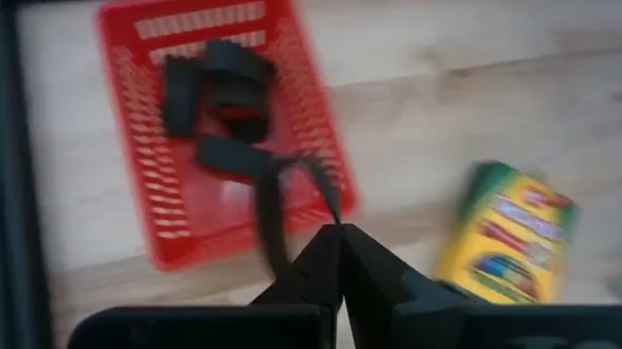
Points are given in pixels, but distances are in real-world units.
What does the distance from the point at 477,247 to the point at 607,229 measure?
0.480 feet

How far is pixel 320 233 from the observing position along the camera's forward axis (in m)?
0.097

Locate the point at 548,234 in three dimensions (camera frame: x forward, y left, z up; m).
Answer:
(0.234, -0.172, -0.043)

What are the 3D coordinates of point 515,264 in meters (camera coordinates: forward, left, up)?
(0.225, -0.142, -0.063)

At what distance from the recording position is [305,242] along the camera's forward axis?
0.231 m

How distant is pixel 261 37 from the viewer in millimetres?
238

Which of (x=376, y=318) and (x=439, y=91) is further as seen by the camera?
(x=439, y=91)

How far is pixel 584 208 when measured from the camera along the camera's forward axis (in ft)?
0.903

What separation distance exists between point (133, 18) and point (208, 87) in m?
0.056

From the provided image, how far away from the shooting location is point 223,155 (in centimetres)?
21.2

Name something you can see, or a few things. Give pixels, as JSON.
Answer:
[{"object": "black binder clip", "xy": [279, 201]}]

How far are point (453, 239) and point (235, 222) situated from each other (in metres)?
0.157

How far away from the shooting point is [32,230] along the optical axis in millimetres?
198

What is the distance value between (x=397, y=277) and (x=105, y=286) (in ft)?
0.687

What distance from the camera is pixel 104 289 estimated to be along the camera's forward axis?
0.206 meters

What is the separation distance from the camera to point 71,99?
0.227m

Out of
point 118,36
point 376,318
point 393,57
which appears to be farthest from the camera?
point 393,57

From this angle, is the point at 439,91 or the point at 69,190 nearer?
the point at 69,190
